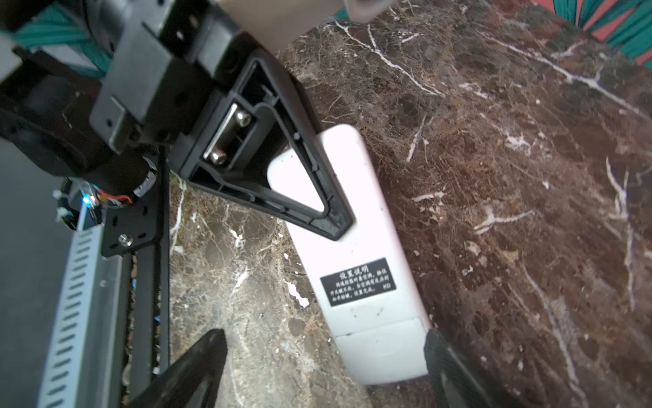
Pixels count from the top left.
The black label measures 0.7 inches across.
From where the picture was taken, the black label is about 4.7 inches away.
